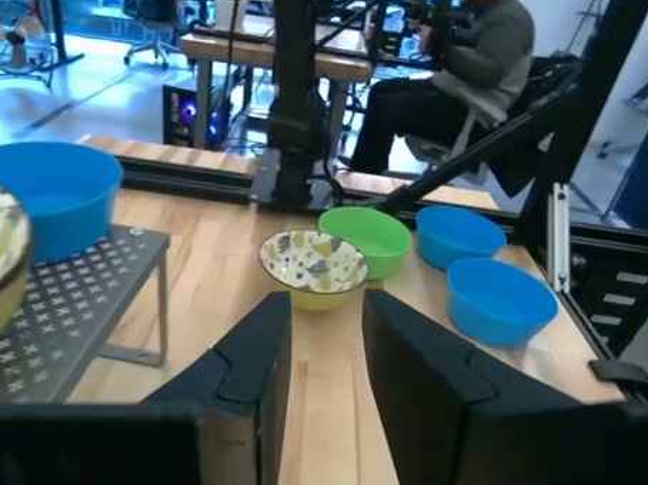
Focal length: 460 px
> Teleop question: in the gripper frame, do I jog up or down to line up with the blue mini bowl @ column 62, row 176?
Down
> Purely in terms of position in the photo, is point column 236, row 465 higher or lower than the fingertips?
Lower
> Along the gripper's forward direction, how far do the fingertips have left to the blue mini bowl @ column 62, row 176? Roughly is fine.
27 cm
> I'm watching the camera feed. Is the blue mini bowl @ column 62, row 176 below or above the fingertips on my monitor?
Above
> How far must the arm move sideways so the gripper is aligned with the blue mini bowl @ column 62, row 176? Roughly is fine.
Left: 19 cm
